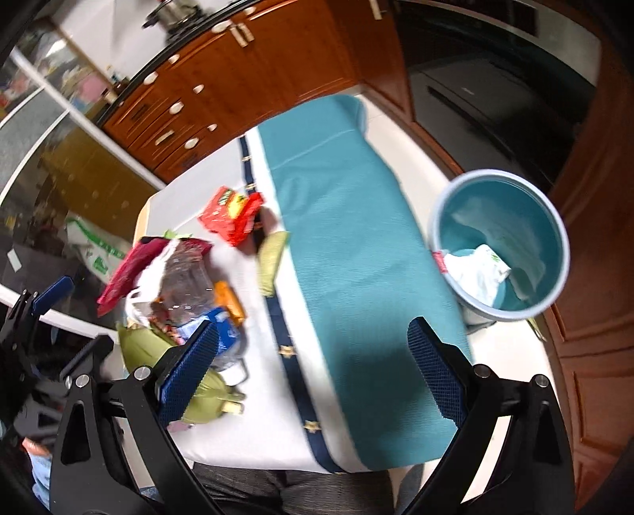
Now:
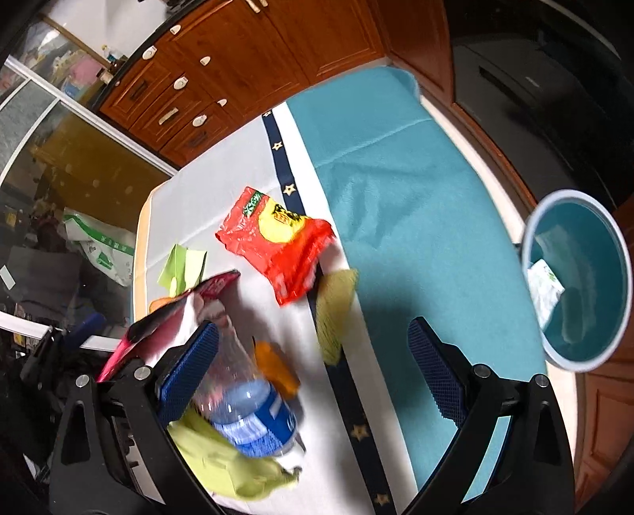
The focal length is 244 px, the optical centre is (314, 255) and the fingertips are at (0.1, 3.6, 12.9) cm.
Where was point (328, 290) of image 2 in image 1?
[268, 244]
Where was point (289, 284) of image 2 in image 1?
[237, 237]
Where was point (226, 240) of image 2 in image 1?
[205, 222]
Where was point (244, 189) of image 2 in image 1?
[220, 188]
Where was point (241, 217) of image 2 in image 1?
[216, 206]
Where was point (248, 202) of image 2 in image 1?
[222, 196]
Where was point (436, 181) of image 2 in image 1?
[348, 171]
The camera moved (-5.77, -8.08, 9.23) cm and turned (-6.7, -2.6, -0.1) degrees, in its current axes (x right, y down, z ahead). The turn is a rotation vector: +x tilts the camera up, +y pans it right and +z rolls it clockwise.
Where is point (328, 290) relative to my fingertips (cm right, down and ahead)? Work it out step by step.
In image 1: (268, 244)
Lens distortion: small
Without the rotation = (268, 244) rotated by (6.7, 2.6, 0.1) degrees = (279, 215)
Disparity in y = 215 - 290 = -75 px
Pixels from centre = 215 - 255 = -40 px
Depth = (focal length × move down - pixels from centre × move ahead) / disparity = (244 × (-8.08) - (-40) × 9.23) / (-75) = (-1971.52 - (-369.2)) / (-75) = -1602.32 / (-75) = 21.4 cm
Right of the camera = (x - centre x) × depth / focal length = (328 - 314) × 21.4 / 244 = 1.2 cm
Down from the camera = (y - centre y) × depth / focal length = (290 - 255) × 21.4 / 244 = 3.1 cm
Offset = (right, down, depth) - fingertips = (1.2, 3.1, 21.4) - (0.1, 3.6, 12.9) = (1.1, -0.5, 8.5) cm
Between the fingers? no
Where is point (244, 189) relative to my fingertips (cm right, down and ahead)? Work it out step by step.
In image 1: (220, 188)
Lens distortion: too large to triangulate
Depth ≈ 28.9 cm
Right of the camera ≈ -8.7 cm
Down from the camera ≈ -8.3 cm
Offset = (right, down, depth) - fingertips = (-8.7, -8.3, 28.9) - (0.1, 3.6, 12.9) = (-8.8, -11.9, 16.0) cm
Between the fingers? no
